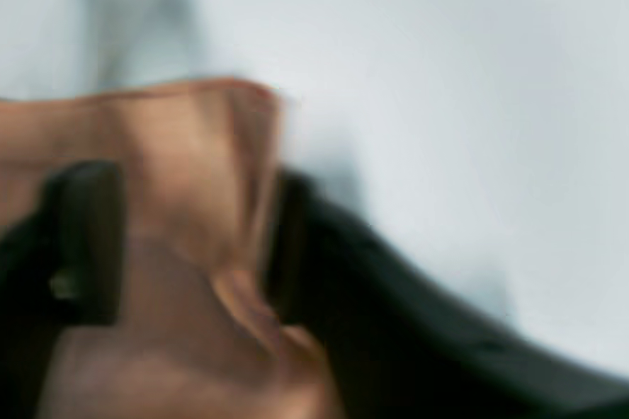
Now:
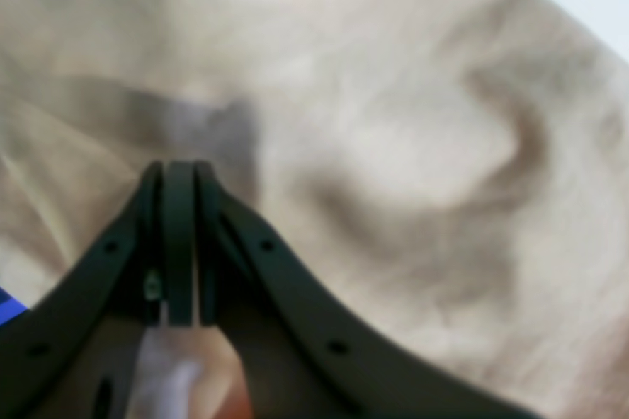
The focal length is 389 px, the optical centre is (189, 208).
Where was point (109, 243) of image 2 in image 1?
on the gripper
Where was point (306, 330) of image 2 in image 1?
on the gripper
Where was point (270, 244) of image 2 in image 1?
on the gripper
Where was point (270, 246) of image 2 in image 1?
on the gripper
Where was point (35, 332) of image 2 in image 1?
on the gripper
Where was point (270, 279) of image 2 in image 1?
on the gripper
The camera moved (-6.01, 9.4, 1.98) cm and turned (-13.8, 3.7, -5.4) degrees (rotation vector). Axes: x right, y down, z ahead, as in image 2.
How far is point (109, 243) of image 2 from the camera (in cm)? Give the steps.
Match in image 1: it moves with the camera, so can't triangulate
Depth ≈ 8.4 cm
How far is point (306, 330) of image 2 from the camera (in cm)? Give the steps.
Match in image 1: it moves with the camera, so can't triangulate
Depth ≈ 6.1 cm
